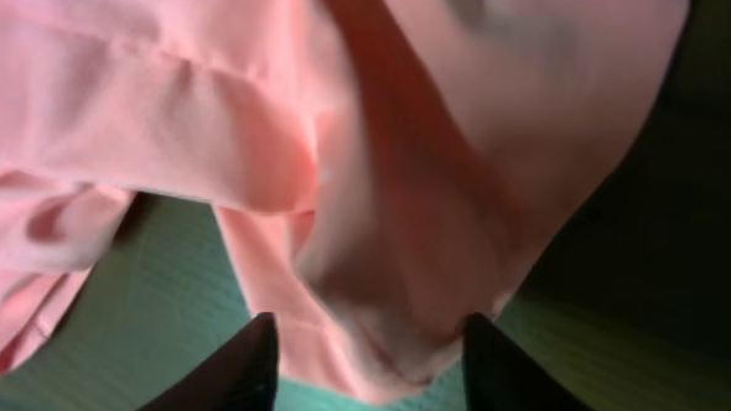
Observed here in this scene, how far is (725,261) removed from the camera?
3.70 inches

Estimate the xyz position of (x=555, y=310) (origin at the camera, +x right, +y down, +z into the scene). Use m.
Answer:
(0.051, 0.028, 0.108)

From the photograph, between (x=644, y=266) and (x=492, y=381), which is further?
(x=644, y=266)

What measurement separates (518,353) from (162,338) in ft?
0.43

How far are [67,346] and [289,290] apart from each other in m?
0.11

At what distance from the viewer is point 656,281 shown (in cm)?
9.9

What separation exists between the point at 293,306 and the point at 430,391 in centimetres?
4.9

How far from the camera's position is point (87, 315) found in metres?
0.16

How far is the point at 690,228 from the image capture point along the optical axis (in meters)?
0.10

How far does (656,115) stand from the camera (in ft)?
0.30

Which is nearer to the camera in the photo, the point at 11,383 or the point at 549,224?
the point at 549,224

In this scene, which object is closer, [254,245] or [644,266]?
[644,266]

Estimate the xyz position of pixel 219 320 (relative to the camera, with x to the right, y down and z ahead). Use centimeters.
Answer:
(-5.1, 4.0, 14.1)

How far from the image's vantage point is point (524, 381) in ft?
0.21

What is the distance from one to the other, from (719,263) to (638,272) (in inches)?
0.67

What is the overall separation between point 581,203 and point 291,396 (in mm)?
110

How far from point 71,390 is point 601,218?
21.1cm

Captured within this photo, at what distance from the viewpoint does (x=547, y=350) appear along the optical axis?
0.11 m

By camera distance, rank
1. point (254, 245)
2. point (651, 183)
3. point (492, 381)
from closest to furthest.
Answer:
point (492, 381) → point (651, 183) → point (254, 245)

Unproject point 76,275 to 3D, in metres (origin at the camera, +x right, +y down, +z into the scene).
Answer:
(-0.109, 0.026, 0.153)

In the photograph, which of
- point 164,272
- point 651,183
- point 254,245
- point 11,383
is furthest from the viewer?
point 11,383

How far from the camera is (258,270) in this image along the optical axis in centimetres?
12.2

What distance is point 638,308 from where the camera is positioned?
10.2 cm
